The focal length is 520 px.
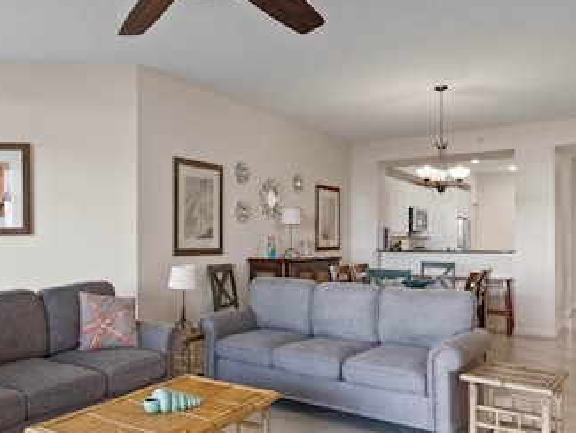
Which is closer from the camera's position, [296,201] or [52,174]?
[52,174]

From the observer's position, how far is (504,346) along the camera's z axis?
20.4 ft

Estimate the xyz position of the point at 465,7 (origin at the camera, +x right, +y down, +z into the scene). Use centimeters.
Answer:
(104, -126, 337)

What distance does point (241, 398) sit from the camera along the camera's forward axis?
2588mm

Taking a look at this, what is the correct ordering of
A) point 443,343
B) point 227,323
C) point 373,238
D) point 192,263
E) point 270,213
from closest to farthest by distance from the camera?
point 443,343 → point 227,323 → point 192,263 → point 270,213 → point 373,238

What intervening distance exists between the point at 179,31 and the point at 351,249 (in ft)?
16.7

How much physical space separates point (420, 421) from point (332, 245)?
172 inches

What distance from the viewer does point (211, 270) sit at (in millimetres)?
5057

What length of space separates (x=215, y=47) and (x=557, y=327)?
562 cm

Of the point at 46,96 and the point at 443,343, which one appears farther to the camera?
the point at 46,96

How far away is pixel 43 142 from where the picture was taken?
4.07 metres

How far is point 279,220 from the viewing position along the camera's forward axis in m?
6.27

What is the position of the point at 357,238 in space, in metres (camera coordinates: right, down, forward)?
(0.98, 0.35, 8.03)

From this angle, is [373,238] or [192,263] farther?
[373,238]

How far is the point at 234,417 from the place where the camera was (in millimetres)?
2349

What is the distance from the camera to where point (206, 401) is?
98.2 inches

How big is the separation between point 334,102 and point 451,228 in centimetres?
570

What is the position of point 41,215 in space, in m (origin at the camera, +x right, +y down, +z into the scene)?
(-2.06, -0.01, 4.05)

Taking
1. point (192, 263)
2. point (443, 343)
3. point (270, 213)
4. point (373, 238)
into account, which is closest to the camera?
point (443, 343)

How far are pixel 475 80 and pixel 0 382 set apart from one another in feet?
14.8

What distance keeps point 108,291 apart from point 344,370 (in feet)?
5.84

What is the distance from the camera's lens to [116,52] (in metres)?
3.93

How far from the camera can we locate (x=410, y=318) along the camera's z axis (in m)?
3.78
